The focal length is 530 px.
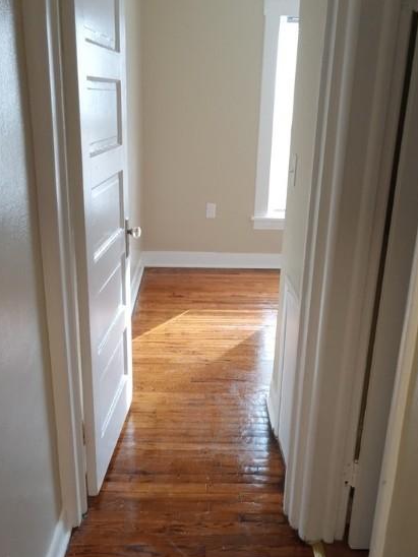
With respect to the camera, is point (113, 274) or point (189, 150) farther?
point (189, 150)

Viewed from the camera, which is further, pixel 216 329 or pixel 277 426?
pixel 216 329

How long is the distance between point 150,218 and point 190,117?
0.91m

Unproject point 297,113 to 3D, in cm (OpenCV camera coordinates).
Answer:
(35, -64, 212)

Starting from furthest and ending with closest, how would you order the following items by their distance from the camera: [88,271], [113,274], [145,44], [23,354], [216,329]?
1. [145,44]
2. [216,329]
3. [113,274]
4. [88,271]
5. [23,354]

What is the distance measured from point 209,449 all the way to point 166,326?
137cm

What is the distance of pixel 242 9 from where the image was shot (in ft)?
14.1

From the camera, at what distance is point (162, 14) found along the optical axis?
429cm

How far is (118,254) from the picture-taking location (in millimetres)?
2227

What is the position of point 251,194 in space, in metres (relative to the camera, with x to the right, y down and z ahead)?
(0.37, -0.73, 4.70)

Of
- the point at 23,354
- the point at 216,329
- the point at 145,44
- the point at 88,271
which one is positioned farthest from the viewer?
the point at 145,44

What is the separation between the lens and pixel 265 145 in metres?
4.58

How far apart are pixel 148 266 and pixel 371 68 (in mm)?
3617

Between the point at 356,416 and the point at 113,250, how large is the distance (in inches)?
43.7

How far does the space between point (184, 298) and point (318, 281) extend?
2572 millimetres

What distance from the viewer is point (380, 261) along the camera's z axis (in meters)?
1.53

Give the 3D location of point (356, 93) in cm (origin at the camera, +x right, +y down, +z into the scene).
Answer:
(38, -47, 139)

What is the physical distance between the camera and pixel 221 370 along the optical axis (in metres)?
3.01

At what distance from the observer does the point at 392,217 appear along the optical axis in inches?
57.9

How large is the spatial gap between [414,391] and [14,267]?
0.95 meters

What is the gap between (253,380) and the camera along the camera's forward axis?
290 centimetres

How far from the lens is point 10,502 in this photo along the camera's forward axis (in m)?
1.28

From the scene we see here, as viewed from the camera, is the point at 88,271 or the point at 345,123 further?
the point at 88,271
